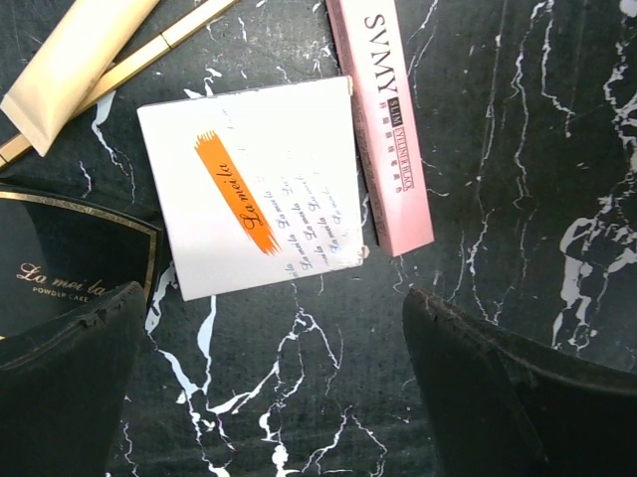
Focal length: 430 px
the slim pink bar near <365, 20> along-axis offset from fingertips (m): 0.08
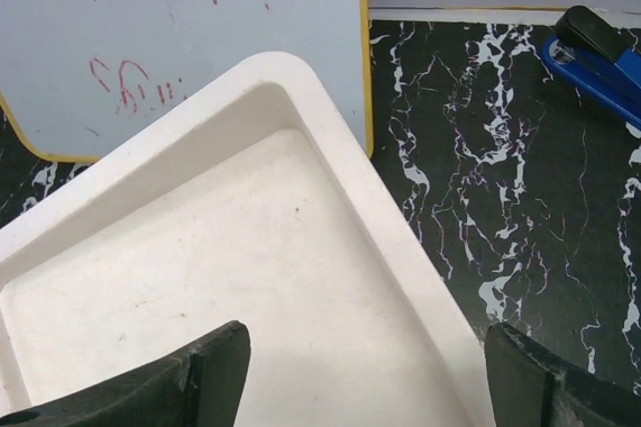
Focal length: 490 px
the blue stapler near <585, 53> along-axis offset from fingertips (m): 0.37
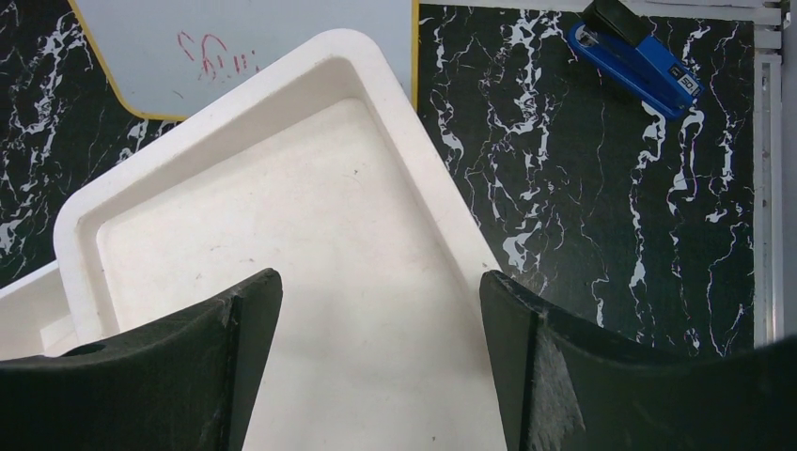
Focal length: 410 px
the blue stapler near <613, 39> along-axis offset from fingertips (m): 0.34
